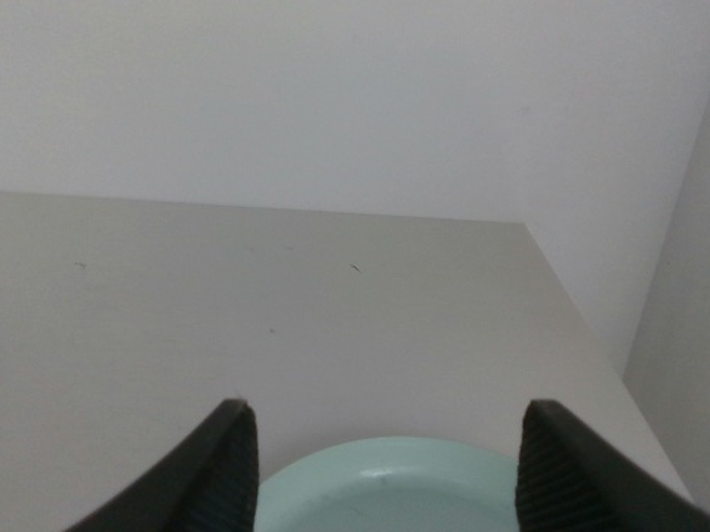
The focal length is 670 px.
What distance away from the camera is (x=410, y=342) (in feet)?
1.497

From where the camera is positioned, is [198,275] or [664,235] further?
[664,235]

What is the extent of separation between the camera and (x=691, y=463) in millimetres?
623

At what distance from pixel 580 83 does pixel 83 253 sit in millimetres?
454

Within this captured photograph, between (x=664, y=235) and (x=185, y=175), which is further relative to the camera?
(x=664, y=235)

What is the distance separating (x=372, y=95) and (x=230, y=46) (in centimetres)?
13.1

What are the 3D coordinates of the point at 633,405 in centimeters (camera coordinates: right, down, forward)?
(16.9, 8.5, 40.9)

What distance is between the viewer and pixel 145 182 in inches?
25.15

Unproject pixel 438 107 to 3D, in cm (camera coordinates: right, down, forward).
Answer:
(7.6, -14.5, 61.0)

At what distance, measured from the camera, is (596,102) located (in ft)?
2.017

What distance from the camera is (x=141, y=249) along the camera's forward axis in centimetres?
55.3

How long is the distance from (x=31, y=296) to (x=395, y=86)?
1.135 ft

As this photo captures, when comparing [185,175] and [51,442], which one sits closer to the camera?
[51,442]

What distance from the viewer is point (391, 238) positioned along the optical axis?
24.03 inches

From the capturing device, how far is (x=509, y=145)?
2.068 feet

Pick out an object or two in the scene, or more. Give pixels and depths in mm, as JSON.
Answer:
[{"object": "mint bowl", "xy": [388, 495], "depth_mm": 326}]

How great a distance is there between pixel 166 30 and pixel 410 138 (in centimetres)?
23.4

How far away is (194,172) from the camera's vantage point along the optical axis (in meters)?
0.634
